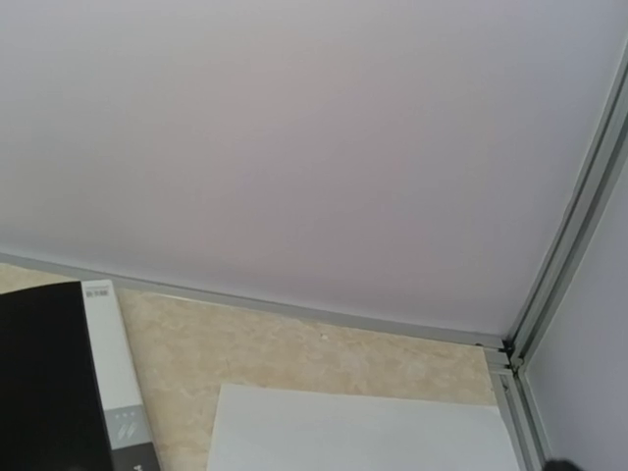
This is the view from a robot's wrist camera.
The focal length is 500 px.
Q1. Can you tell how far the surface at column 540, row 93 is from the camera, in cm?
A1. 48.0 cm

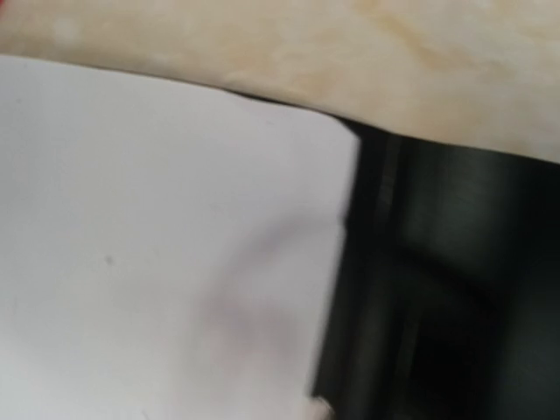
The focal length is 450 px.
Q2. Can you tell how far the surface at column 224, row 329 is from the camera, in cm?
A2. 15.6 cm

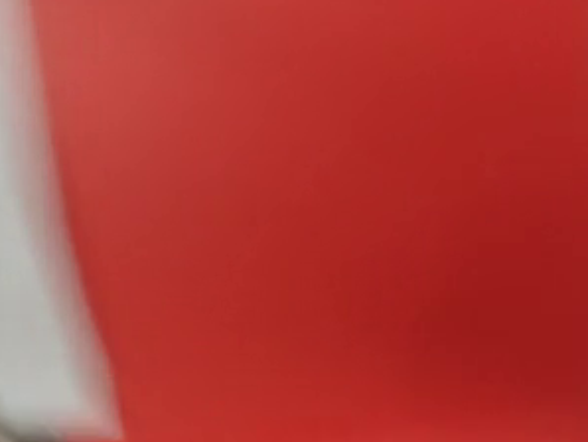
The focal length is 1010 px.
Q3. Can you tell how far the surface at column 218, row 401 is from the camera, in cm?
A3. 19.1 cm

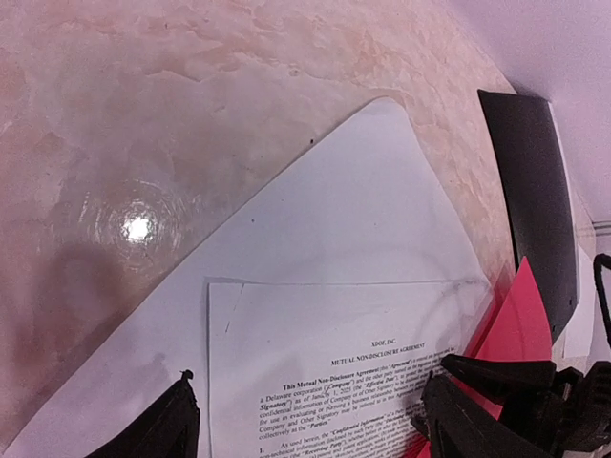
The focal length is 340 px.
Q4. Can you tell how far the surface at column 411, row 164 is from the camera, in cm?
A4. 22.2 cm

